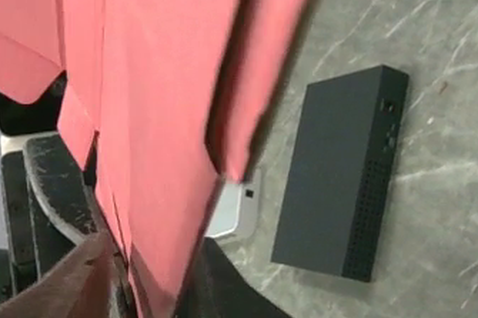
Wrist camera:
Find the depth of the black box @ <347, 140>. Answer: That's 470 mm.
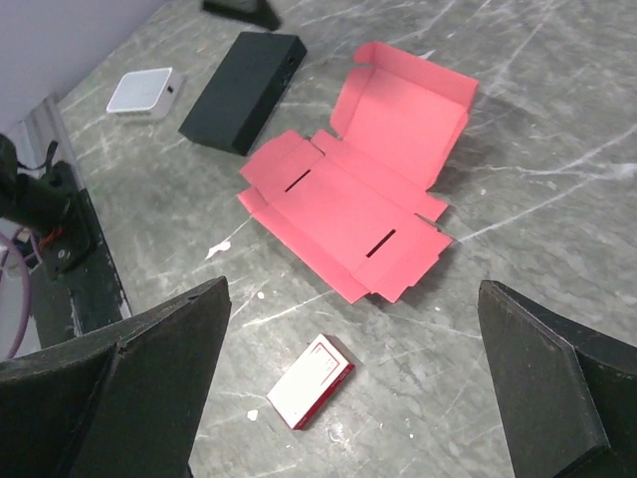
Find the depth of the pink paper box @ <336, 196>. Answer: That's 418 mm.
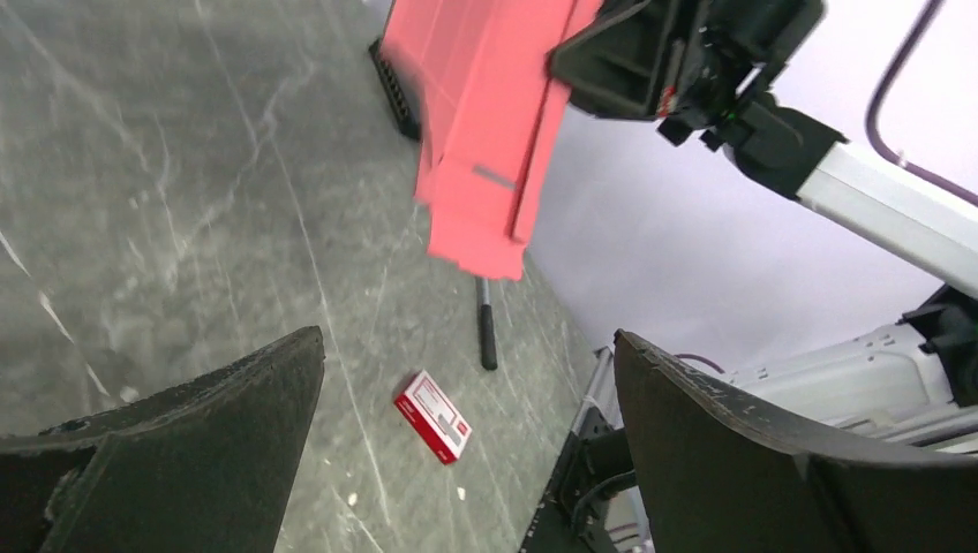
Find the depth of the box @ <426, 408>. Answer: That's 392 mm.
